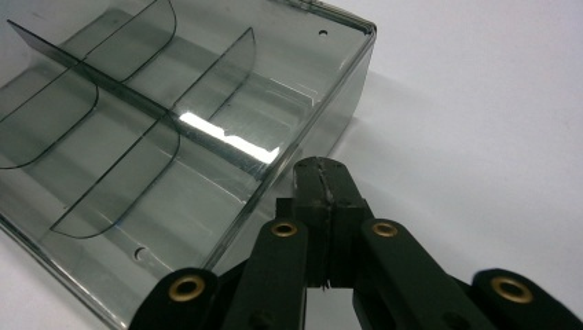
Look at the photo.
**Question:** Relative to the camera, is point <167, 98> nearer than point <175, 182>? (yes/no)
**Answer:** no

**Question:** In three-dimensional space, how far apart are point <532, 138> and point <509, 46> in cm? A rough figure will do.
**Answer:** 6 centimeters

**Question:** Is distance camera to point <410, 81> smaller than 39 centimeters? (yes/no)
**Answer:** yes

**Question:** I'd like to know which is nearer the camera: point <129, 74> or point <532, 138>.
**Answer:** point <532, 138>

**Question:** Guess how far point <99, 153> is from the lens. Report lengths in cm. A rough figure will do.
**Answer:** 15 centimeters

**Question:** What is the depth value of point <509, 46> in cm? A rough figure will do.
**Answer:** 17 centimeters

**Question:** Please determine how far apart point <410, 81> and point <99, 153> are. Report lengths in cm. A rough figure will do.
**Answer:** 17 centimeters

